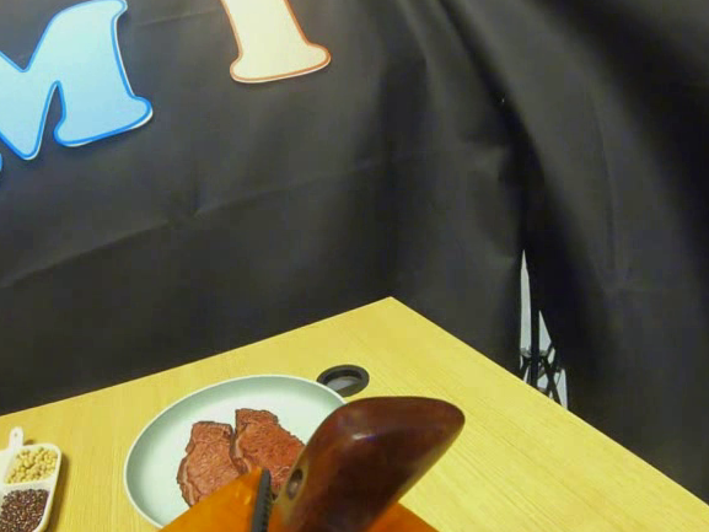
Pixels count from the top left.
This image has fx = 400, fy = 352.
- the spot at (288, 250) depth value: 591 millimeters
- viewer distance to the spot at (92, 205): 457 millimeters
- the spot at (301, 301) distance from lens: 613 millimeters
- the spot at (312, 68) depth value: 568 millimeters
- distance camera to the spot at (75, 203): 444 millimeters
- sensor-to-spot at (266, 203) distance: 567 millimeters
